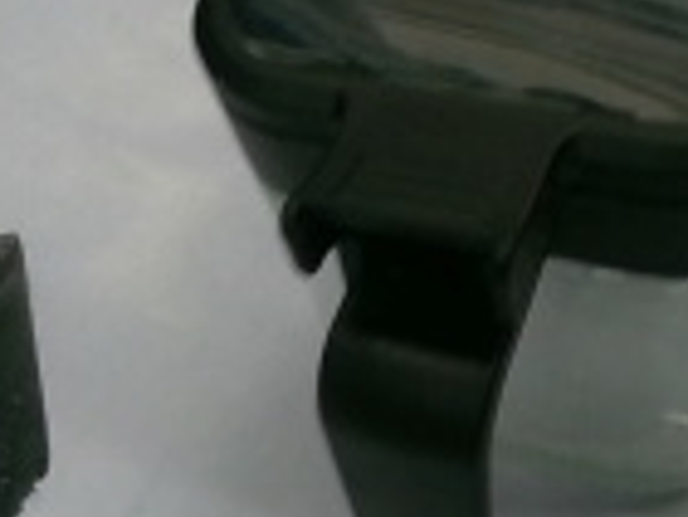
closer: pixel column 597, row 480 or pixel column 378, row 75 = pixel column 378, row 75
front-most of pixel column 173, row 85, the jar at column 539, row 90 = the jar at column 539, row 90
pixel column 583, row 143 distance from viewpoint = 10 cm
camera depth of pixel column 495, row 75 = 11 cm
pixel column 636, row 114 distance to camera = 10 cm
